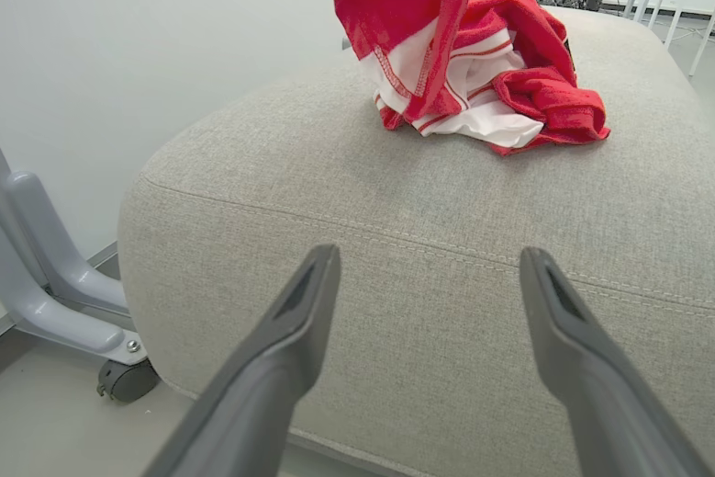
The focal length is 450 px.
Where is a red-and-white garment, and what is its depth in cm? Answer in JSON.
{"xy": [407, 4], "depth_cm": 30.8}
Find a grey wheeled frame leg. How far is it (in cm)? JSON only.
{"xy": [31, 288], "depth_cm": 55.7}
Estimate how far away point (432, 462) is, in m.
0.361
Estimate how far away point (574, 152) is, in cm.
35.1
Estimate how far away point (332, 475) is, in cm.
48.9
